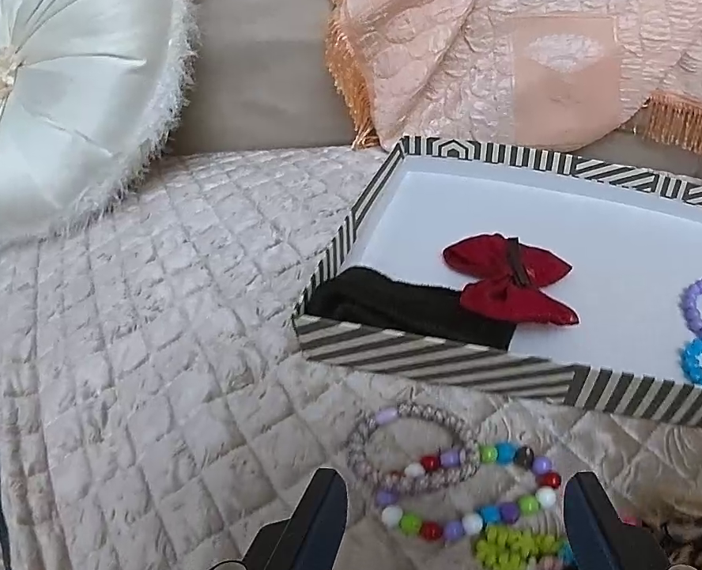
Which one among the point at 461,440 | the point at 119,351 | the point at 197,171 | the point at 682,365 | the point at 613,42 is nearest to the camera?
the point at 461,440

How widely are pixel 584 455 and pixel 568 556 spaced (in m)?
0.065

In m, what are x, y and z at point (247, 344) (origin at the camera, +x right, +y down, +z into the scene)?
(-0.064, 0.034, 0.295)

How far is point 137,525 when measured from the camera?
0.207m

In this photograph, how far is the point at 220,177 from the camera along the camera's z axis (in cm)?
48.8

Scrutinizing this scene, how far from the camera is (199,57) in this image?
51.3 centimetres

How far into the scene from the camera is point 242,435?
24.3cm

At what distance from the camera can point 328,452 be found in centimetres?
22.9

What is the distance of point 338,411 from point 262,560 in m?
0.170

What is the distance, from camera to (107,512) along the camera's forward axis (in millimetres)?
214

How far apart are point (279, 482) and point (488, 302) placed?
0.140 m

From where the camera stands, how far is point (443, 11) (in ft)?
1.283

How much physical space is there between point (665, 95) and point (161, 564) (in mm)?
529

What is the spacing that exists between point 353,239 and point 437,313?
3.92 inches

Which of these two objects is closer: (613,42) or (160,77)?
(613,42)

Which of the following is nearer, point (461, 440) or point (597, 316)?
point (461, 440)

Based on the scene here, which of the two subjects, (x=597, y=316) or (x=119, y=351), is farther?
(x=119, y=351)

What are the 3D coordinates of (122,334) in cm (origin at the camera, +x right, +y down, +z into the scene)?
(-16.5, 2.8, 32.0)

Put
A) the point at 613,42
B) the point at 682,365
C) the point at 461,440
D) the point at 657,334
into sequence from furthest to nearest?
the point at 613,42, the point at 657,334, the point at 682,365, the point at 461,440

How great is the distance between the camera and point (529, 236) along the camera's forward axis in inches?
13.39

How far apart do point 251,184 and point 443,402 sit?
30.8cm

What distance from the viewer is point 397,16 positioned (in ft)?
1.338

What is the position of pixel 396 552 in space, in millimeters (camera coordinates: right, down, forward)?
(16, 113, 185)
